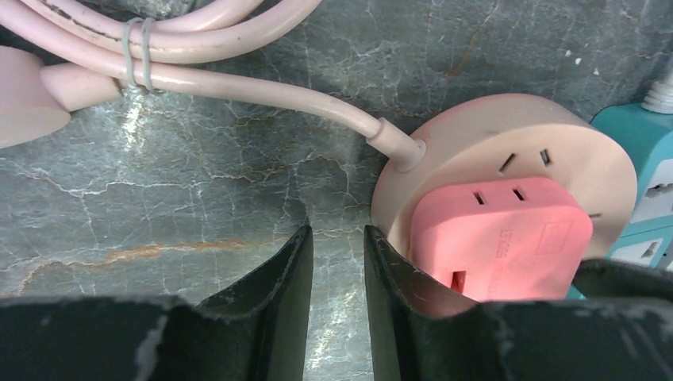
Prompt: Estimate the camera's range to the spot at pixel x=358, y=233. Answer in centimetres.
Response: About 16.0cm.

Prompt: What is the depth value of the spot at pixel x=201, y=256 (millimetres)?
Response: Depth: 144mm.

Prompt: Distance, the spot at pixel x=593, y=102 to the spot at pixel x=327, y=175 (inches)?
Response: About 5.1in, straight-line.

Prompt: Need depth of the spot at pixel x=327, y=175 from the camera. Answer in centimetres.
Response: Estimated at 14.1cm.

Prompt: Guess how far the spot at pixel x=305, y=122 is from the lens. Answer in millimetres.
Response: I'd estimate 127mm.

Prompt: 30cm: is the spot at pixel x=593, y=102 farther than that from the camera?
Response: no

